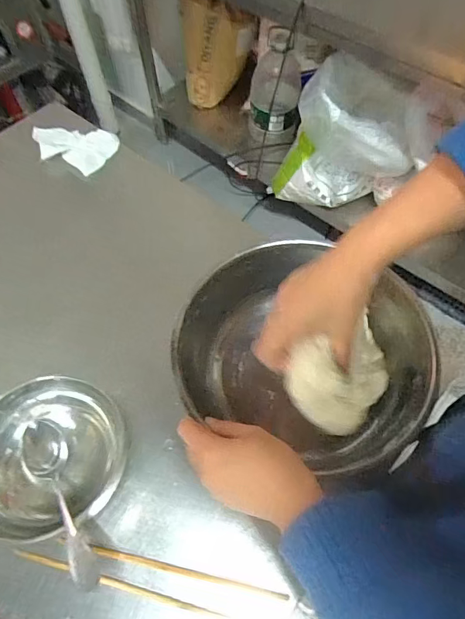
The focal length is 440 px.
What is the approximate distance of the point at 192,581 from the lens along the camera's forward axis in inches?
16.18

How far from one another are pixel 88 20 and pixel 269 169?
32.43 inches

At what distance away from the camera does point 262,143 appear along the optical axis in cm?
149.4

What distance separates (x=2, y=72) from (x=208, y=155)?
2.278 feet

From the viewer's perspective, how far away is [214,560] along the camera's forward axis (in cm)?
42.1

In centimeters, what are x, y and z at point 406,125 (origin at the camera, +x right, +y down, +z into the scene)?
(45.4, -48.2, 115.2)

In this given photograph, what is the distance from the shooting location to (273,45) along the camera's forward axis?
126.1cm

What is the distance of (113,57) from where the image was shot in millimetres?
1641

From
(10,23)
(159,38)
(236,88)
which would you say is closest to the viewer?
(10,23)

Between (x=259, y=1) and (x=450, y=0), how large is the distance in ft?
1.668

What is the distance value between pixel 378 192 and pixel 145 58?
0.888 metres

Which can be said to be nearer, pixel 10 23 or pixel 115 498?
pixel 115 498

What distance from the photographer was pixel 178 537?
0.431 m

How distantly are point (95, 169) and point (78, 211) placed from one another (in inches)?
3.19

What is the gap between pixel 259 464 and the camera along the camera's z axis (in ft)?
1.144

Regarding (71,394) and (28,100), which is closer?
(71,394)

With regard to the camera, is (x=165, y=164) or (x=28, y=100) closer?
(x=28, y=100)

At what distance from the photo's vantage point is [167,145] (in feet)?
6.008

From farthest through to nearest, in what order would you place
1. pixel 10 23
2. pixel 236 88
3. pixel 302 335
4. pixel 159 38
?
1. pixel 236 88
2. pixel 159 38
3. pixel 10 23
4. pixel 302 335

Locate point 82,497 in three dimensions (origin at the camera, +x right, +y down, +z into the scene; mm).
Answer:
(-150, 189, 442)

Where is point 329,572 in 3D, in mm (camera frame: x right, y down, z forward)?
(61, 166, 277)

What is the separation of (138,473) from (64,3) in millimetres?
1653

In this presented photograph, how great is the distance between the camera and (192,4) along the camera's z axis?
4.449ft
